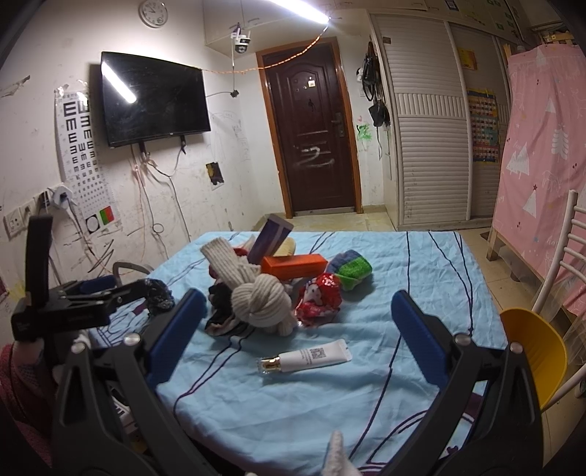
Query: Which is nearest the camera out of pixel (394, 114) and pixel (324, 177)?
(A) pixel (394, 114)
(B) pixel (324, 177)
Result: (A)
Query: Which is nearest the camera out of pixel (185, 62) and pixel (327, 237)?
(A) pixel (185, 62)
(B) pixel (327, 237)
Result: (B)
Query: Which is nearest the camera out of pixel (297, 147) and pixel (386, 130)?
(A) pixel (297, 147)
(B) pixel (386, 130)
Result: (B)
